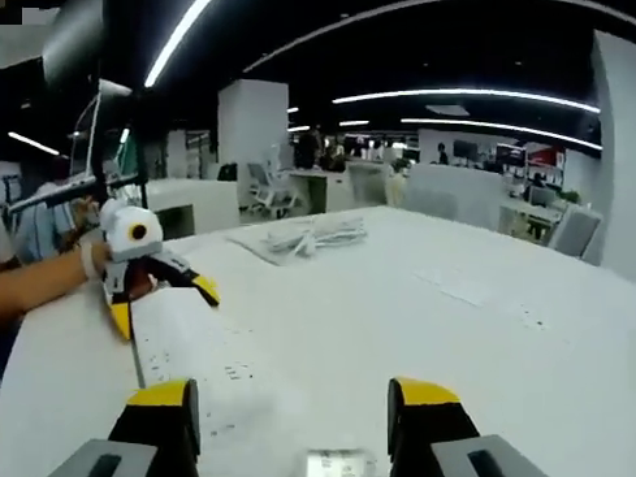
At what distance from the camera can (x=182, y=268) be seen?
0.34m

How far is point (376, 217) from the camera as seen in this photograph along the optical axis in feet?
3.10

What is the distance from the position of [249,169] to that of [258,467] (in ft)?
15.14

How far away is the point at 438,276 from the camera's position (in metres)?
0.46

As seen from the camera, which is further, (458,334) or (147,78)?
(147,78)

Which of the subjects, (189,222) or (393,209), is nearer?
(393,209)

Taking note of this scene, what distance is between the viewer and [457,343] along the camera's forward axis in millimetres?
271

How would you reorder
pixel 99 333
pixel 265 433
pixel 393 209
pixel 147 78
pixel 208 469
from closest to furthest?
pixel 208 469, pixel 265 433, pixel 99 333, pixel 393 209, pixel 147 78

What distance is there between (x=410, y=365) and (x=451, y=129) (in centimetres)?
558.5

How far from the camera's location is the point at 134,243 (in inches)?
11.72

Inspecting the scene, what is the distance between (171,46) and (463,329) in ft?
14.28

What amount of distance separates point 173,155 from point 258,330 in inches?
217.98

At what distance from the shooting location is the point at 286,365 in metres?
0.24

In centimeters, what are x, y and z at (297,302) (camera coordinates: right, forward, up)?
(-2.7, 35.7, -8.4)

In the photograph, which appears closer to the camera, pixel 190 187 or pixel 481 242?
pixel 481 242

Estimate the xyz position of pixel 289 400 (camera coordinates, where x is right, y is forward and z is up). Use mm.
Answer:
(-22, 197, -133)

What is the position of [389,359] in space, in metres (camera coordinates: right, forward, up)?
(0.074, 0.249, -0.118)

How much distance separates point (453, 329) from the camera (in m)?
0.30

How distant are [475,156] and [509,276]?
5012 mm

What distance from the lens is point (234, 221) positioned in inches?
93.12

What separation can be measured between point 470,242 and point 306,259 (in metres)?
0.50

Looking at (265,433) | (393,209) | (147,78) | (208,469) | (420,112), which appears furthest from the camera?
(420,112)

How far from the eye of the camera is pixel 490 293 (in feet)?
1.31
